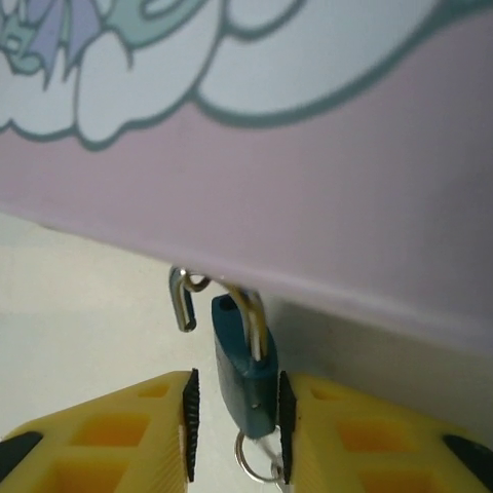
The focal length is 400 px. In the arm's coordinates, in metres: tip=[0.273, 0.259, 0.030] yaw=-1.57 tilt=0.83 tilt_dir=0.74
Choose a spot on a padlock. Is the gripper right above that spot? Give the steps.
Padlock: pixel (241, 359)
Going straight down, the gripper lands at: (239, 391)
Gap right in the image ≈ 0.005 m
Gap up in the image ≈ 0.008 m
Image right, in the arm's axes = (cos(yaw), sin(yaw)) = (cos(-1.57), sin(-1.57)) = (0.001, -1.000)
Image up, in the arm's axes = (-sin(yaw), cos(yaw)) = (1.000, 0.001)
Move = gap right × image right + gap up × image up = 0.005 × (0.001, -1.000) + 0.008 × (1.000, 0.001) = (0.008, -0.005) m
Target = tip + move = (0.273, 0.259) + (0.008, -0.005) = (0.281, 0.254) m
Length of the move = √(0.008² + (-0.005)²) = 0.009 m
Lined up (within 0.02 m)? 0.009 < 0.02, so yes
